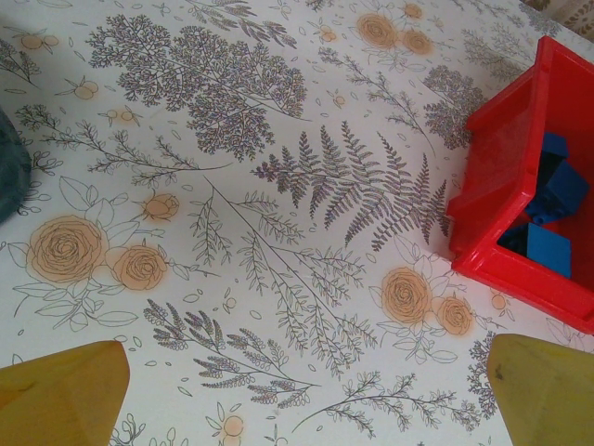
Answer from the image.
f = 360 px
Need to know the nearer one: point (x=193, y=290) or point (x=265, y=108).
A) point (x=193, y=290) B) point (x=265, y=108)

A)

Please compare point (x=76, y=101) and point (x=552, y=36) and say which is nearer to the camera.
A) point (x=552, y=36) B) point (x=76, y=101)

B)

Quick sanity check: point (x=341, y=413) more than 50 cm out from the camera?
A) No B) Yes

A)

